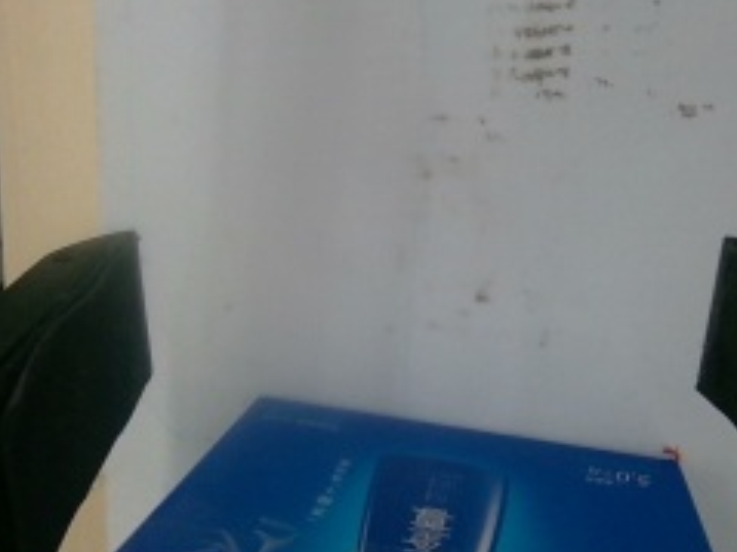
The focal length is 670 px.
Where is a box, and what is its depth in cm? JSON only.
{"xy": [334, 498], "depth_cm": 31.9}
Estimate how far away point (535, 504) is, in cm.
32.3
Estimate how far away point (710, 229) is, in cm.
34.6
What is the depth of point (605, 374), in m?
0.372
